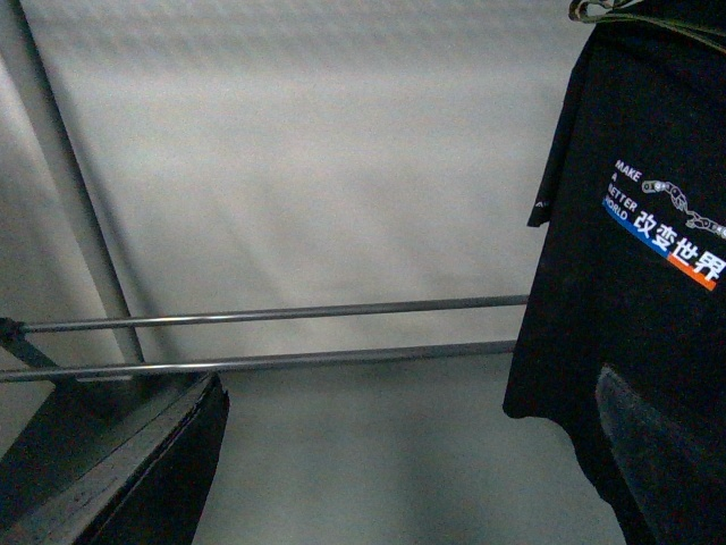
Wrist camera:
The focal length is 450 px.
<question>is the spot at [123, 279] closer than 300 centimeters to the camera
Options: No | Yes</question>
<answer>Yes</answer>
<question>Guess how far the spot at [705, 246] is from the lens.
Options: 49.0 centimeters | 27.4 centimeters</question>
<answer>49.0 centimeters</answer>
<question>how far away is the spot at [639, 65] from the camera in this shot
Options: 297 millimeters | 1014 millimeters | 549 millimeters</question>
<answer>549 millimeters</answer>
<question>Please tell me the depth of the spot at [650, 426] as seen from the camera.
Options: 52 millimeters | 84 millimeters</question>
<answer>84 millimeters</answer>
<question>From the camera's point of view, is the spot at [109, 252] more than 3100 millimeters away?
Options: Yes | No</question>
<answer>No</answer>
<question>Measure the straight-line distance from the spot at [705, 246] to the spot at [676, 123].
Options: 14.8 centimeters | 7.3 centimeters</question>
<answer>14.8 centimeters</answer>
